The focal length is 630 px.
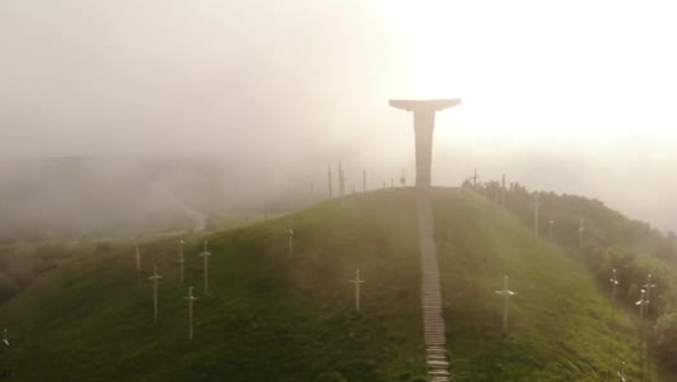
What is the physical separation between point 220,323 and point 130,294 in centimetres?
1701

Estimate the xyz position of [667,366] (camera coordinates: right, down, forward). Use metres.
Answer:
(32.20, 17.14, 61.68)

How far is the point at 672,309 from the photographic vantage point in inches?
2776

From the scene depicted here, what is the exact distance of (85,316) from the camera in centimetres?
7611

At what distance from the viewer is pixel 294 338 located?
62979 mm

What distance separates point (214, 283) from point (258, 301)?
847 cm

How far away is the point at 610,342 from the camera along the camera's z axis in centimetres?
6435

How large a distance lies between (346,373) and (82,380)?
2691 centimetres

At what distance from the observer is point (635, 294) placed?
247 ft

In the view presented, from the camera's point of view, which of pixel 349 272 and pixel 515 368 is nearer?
pixel 515 368

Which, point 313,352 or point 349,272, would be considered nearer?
point 313,352

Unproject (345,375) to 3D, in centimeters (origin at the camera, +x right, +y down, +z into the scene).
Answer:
(62, 1647, 5668)

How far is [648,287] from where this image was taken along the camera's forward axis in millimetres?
70839

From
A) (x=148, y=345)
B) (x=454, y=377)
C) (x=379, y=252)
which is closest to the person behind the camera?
(x=454, y=377)

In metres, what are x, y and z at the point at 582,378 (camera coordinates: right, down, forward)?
(21.86, 16.79, 56.43)

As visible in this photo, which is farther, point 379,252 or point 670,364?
point 379,252

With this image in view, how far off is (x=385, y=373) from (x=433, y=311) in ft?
35.9

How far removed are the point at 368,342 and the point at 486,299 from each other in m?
14.6

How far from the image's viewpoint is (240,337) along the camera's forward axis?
64473mm

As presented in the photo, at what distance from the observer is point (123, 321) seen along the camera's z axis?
7199 centimetres

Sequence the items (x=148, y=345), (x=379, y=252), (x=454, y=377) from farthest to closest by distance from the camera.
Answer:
(x=379, y=252) → (x=148, y=345) → (x=454, y=377)

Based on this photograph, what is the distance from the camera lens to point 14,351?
72.7m

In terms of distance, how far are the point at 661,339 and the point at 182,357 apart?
1903 inches
